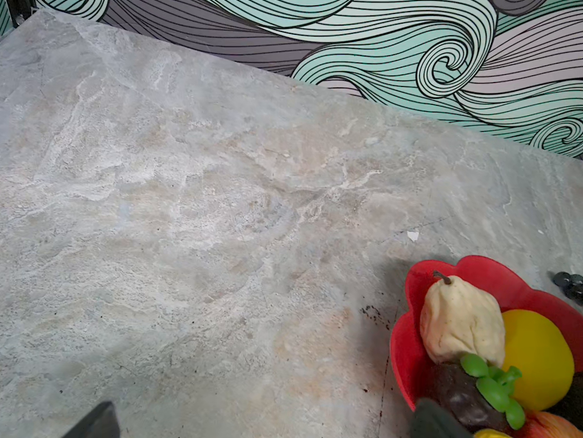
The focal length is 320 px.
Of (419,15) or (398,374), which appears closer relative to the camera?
(398,374)

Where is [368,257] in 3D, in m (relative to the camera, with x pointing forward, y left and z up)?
(0.377, -0.086, -0.042)

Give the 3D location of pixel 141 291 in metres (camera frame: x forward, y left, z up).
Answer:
(0.265, 0.128, -0.058)

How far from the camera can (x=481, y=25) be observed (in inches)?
23.42

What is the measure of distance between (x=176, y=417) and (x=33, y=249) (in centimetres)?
17.7

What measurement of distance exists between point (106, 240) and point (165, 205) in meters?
0.07

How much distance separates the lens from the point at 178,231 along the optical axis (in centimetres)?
31.4

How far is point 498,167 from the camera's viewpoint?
0.63 meters

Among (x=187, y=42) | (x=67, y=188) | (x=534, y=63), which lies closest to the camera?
(x=67, y=188)

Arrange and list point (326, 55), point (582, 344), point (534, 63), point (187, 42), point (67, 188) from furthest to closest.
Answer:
point (534, 63), point (326, 55), point (187, 42), point (582, 344), point (67, 188)

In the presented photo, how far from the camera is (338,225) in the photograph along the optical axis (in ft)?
1.29

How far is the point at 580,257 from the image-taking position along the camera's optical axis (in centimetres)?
52.4

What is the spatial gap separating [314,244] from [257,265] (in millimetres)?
74

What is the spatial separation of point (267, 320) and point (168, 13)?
1.664 ft

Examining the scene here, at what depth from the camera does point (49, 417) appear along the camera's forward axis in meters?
0.19

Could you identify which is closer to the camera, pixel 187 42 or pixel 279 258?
pixel 279 258

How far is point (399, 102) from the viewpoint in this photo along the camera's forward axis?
2.213ft

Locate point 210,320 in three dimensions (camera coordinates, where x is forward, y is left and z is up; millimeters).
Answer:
(270, 69, -81)

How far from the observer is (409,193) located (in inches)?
19.00

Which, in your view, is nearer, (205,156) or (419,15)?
(205,156)

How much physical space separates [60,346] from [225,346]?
12.0cm

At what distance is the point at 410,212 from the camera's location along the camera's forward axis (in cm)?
45.7

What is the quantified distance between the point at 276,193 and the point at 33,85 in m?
0.32
